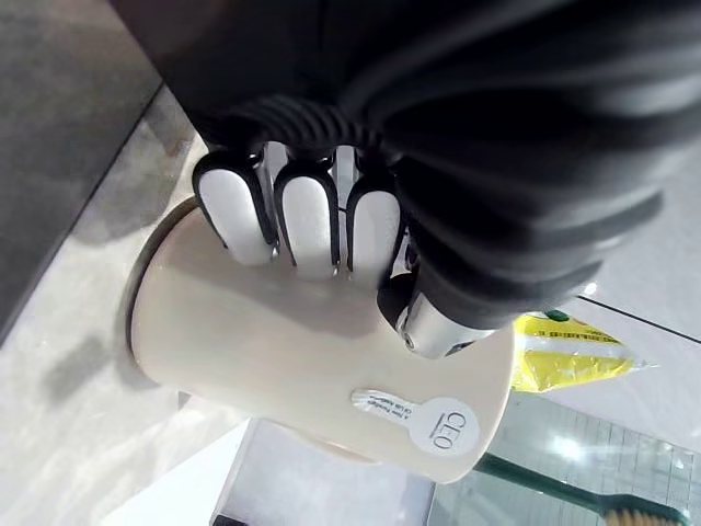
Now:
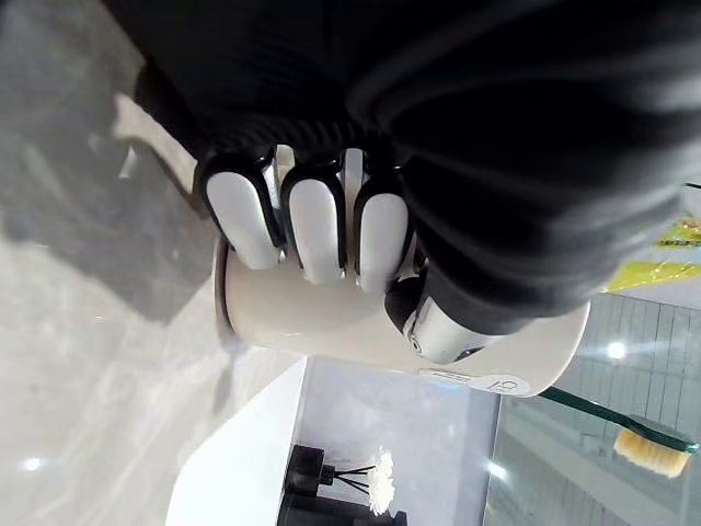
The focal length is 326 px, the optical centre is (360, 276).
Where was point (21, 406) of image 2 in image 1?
out of view
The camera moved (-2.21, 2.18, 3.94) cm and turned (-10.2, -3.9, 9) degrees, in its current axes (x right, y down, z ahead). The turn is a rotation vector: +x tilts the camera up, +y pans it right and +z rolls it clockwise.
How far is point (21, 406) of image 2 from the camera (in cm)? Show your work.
Same point in image 1: out of view, so can't triangulate
Depth: about 7.0 cm
